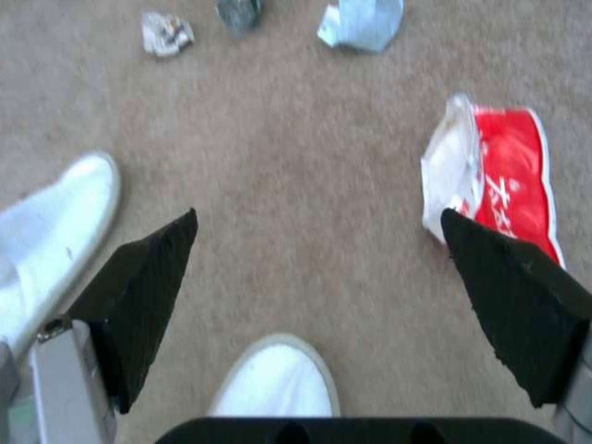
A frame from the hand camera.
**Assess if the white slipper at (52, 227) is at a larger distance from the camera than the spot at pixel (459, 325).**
Yes

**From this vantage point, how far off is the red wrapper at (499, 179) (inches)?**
Around 10 inches

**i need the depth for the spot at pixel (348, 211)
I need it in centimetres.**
Around 31 centimetres

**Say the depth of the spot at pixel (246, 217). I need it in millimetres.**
Around 328 millimetres

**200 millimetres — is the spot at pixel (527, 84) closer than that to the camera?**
No

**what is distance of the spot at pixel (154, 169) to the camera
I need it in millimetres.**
Around 377 millimetres

